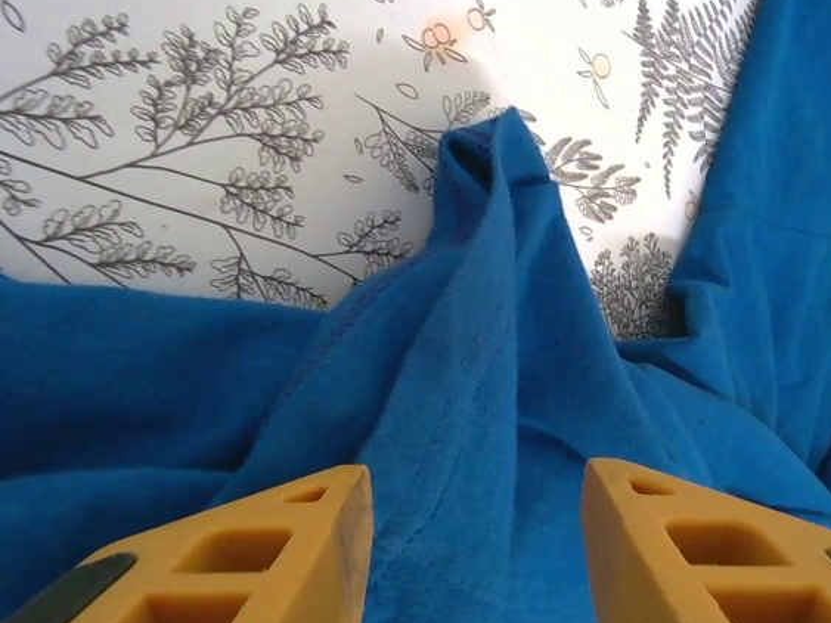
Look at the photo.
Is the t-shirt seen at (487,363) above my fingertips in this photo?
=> Yes.
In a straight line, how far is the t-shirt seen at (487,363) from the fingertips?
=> Roughly 2.4 centimeters.
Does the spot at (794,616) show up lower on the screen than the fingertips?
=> Yes.
